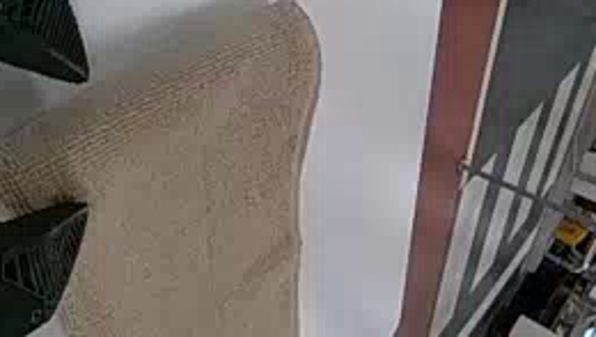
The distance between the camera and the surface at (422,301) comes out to 4.36 meters.
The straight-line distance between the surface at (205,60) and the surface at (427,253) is 3.81 meters.
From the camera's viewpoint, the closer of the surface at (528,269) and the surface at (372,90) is the surface at (372,90).
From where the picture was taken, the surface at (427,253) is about 3.87 meters away.
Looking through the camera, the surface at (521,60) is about 3.68 meters away.
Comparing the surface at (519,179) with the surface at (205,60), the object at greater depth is the surface at (519,179).
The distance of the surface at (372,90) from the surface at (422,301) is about 4.23 meters.
